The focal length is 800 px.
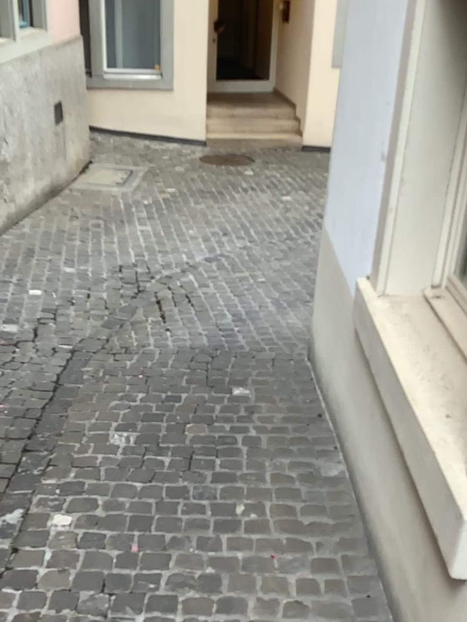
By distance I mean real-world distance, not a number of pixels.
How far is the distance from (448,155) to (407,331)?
55 centimetres

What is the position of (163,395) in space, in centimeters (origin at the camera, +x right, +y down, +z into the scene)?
(-33, 40, 371)

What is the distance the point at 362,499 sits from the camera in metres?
2.67

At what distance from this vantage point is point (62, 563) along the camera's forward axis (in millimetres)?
2475

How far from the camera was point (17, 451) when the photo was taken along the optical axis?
124 inches

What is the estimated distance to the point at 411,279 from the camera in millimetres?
2645

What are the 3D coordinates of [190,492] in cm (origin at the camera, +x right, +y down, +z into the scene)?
(-16, 67, 290)

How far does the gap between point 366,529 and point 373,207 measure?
1090 mm

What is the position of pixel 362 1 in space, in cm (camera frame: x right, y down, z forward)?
(45, -109, 289)

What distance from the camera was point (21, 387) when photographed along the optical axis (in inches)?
147

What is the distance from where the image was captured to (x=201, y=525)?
2699 millimetres

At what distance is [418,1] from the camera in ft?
7.75

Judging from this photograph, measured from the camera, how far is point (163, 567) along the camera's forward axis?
2472mm

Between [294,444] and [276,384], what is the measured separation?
0.62 meters

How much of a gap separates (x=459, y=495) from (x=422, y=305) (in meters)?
0.97

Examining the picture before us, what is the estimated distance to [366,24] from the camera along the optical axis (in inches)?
113
